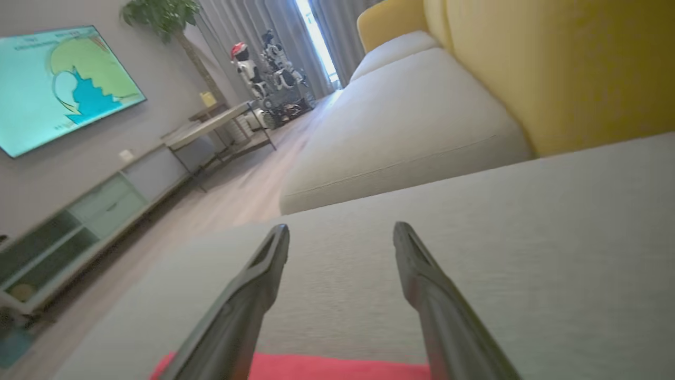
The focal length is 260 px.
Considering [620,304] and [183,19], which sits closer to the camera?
[620,304]

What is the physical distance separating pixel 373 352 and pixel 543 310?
0.120 metres

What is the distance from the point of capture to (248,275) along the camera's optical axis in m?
0.082

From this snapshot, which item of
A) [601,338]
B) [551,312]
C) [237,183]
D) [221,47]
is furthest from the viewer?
[221,47]

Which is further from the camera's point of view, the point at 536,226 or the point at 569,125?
the point at 569,125

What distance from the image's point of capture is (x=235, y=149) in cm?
307.8

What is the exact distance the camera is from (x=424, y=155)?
503mm

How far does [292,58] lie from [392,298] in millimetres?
3836

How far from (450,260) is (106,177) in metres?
2.400

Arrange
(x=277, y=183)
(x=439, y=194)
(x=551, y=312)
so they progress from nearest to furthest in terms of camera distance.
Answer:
(x=551, y=312)
(x=439, y=194)
(x=277, y=183)

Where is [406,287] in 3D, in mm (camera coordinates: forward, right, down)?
(88, 23, 26)

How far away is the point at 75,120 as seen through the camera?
188.4 centimetres

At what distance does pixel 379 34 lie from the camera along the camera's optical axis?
236.6 centimetres

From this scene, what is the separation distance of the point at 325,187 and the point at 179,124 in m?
2.851

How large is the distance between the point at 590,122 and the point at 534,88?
0.100m

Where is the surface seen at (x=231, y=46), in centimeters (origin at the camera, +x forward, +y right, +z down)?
(339.2, -141.0, -218.3)

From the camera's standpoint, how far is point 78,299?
5.109 feet

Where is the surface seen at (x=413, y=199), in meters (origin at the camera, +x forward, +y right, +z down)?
(0.340, 0.099, -0.015)

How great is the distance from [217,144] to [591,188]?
3.284 m

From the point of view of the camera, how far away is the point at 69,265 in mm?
1539

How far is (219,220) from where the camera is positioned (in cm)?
159.6

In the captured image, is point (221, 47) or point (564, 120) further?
point (221, 47)

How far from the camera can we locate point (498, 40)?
53.4 centimetres
